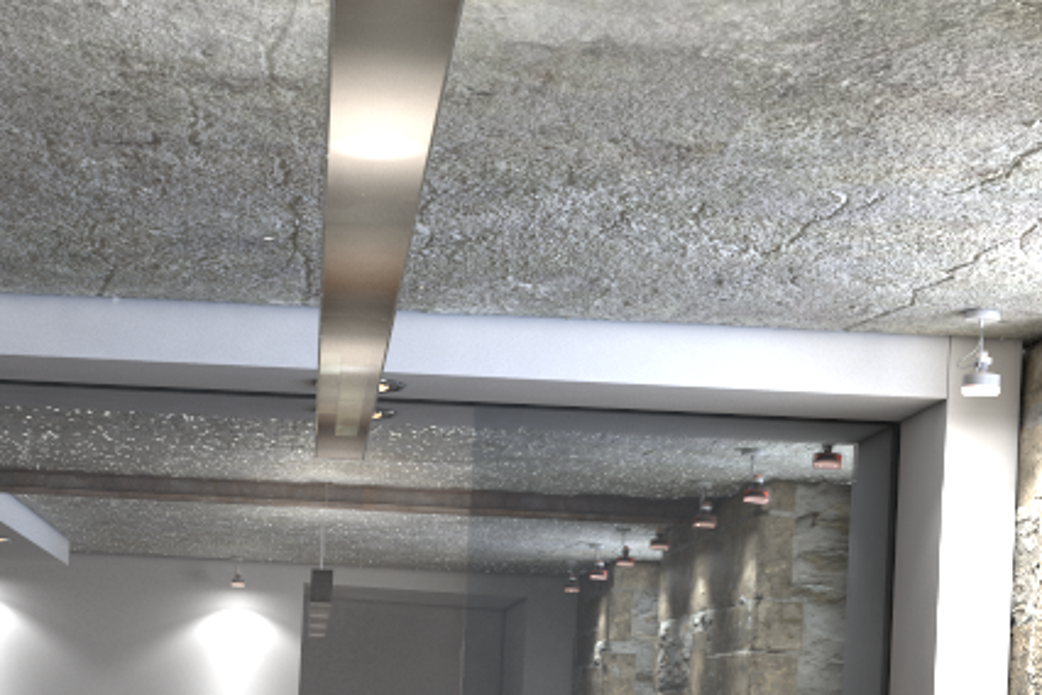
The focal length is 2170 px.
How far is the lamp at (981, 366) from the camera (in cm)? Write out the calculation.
Edges: (980, 307), (980, 397)
Real span ≈ 18.6 cm
Apparent span = 397 − 307 = 90 px
Distance = focal length × real span ÷ apparent span = 2170 × 18.6 ÷ 90 = 448.5 cm
